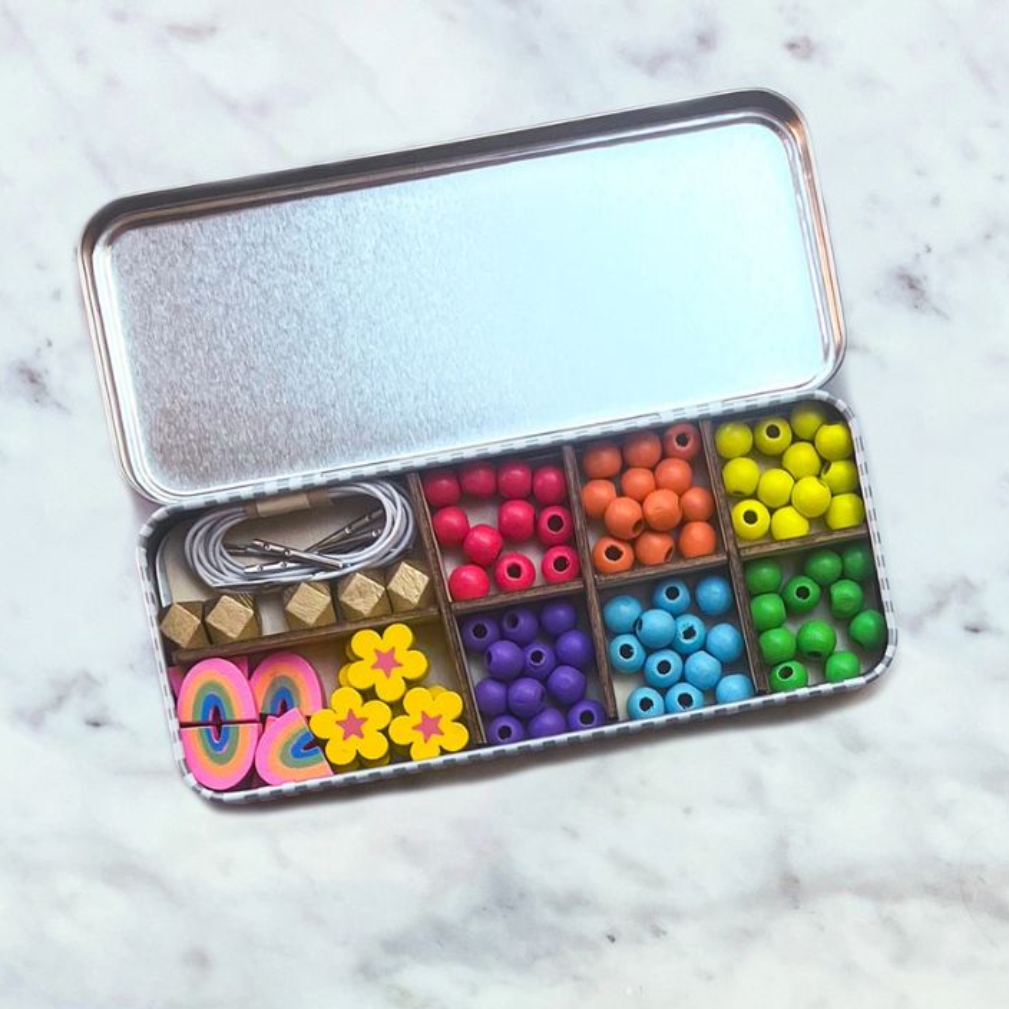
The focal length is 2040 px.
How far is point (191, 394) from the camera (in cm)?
51.8
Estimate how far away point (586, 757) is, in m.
0.516
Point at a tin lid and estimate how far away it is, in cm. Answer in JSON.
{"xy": [459, 298], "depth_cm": 52.1}
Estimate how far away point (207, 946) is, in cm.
51.3
